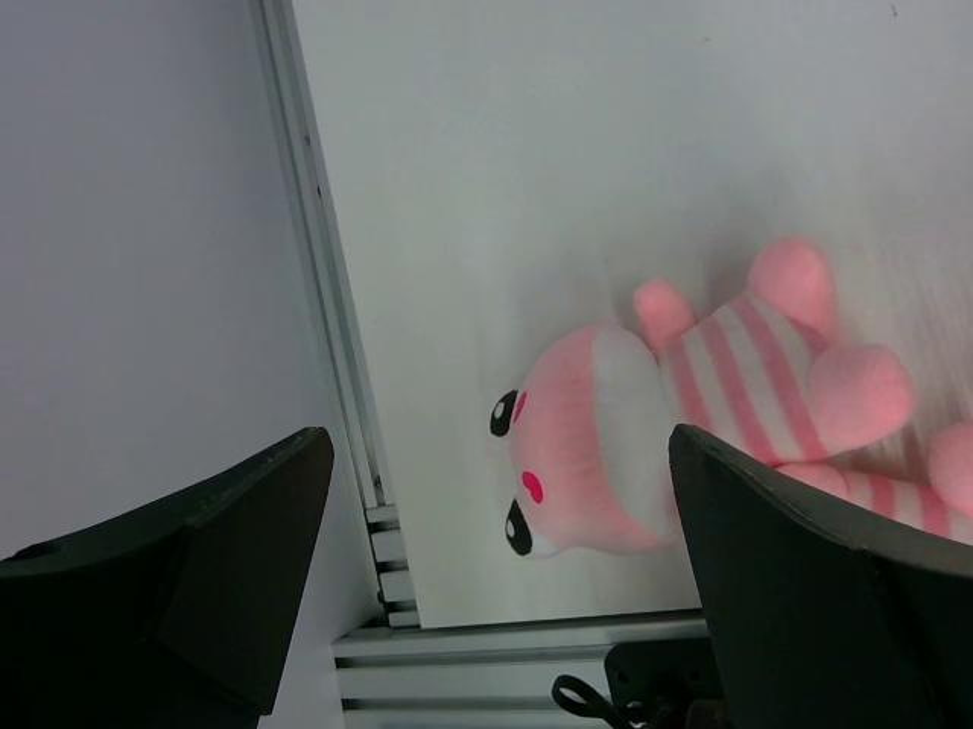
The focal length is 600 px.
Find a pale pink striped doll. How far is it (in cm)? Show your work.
Location: (757, 372)
Edge pixels: (518, 481), (836, 325)
Size in pixels = √((836 - 518)² + (481 - 325)²) = 354 px
True size ≈ 15.7 cm
Distance from the camera = focal length × true size / size in pixels = 600 × 15.7 / 354 = 26.6 cm
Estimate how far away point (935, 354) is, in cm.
27.5
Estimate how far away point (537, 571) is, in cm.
36.8
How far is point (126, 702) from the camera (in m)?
0.07
